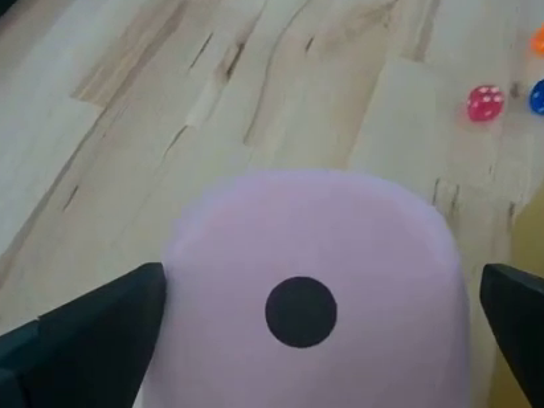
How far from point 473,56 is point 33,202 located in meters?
0.225

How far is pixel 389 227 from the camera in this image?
0.097m

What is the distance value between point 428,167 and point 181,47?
13.8cm

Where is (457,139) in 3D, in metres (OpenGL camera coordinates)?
(0.089, 0.031, -0.201)

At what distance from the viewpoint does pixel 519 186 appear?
0.191 metres

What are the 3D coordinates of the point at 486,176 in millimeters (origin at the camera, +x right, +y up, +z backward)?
(99, 12, -193)

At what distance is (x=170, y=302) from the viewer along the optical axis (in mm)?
99

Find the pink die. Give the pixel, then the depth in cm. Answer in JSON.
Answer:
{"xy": [307, 310], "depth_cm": 9.4}

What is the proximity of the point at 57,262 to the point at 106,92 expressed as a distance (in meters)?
0.086

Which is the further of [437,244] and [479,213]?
[479,213]

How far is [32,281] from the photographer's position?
0.177 metres

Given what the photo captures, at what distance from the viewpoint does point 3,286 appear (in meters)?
0.176

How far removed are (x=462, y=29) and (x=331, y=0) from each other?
7.3 centimetres

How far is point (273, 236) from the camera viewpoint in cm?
10.0

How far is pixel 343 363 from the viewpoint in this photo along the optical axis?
91mm

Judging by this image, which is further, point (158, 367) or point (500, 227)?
point (500, 227)

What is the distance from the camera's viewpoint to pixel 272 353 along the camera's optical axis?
0.305 ft

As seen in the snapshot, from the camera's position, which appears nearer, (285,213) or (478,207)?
(285,213)
